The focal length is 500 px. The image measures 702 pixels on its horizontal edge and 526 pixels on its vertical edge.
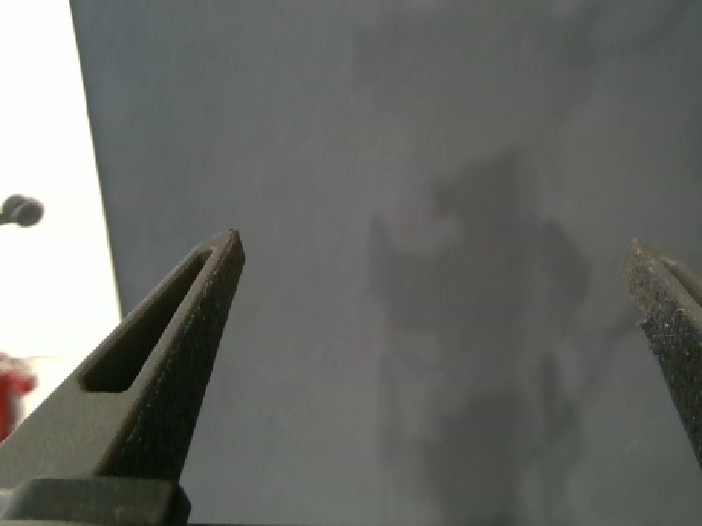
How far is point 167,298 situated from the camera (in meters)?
0.10

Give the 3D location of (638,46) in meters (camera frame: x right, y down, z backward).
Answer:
(0.155, -0.117, -0.254)

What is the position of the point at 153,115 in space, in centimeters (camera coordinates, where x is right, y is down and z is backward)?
(-13.0, -9.8, -34.0)

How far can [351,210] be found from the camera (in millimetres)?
317

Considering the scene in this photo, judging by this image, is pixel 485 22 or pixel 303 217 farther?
pixel 303 217

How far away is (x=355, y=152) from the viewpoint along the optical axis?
30.9 cm

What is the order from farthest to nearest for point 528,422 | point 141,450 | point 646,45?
1. point 528,422
2. point 646,45
3. point 141,450

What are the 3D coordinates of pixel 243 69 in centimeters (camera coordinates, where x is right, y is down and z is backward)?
(-6.6, -12.2, -31.8)

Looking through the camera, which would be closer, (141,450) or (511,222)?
(141,450)

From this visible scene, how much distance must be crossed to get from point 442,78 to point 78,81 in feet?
0.81

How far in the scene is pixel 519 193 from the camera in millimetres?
286

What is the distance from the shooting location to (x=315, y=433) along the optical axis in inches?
13.96

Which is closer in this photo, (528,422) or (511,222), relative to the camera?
(511,222)

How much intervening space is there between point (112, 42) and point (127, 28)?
0.048 ft

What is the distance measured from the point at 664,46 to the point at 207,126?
274mm

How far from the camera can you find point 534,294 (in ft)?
0.97

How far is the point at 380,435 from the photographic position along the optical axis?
0.34 meters

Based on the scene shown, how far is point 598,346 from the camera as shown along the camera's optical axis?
0.29m

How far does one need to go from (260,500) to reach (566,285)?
0.27 m

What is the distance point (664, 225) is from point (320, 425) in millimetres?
256

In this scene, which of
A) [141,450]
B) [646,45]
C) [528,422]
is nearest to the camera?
[141,450]

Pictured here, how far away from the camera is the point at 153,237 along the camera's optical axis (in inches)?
14.12
